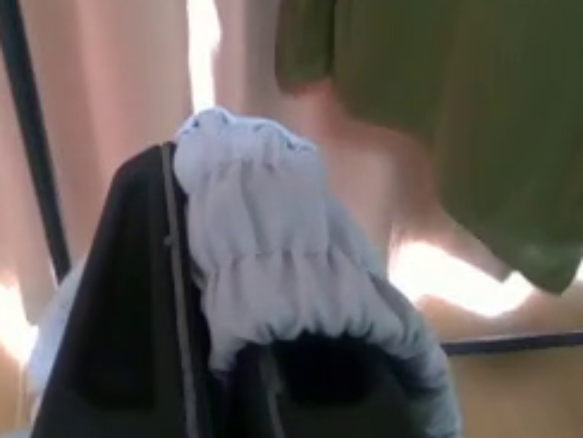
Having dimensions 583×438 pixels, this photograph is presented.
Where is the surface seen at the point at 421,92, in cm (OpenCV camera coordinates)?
(11.1, -11.4, 73.1)

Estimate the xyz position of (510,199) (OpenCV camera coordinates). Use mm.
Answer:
(171, -17, 681)

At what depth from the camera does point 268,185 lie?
10.7 centimetres

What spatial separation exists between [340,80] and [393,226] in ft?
1.057

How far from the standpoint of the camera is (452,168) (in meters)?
0.724

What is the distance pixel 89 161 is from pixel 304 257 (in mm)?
869

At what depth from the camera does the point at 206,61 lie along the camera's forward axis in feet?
2.641

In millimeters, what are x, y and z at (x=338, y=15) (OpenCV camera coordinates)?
(39, -187, 735)

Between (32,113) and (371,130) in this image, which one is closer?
(32,113)

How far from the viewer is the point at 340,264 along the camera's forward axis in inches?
3.93

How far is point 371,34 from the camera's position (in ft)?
2.349

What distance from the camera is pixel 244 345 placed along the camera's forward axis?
9.1 centimetres

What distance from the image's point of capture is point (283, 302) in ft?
0.306

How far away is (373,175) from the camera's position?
0.980m

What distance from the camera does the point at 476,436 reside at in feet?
3.344

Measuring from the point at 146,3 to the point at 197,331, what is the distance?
0.709m

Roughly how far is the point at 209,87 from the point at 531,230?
34.8 centimetres
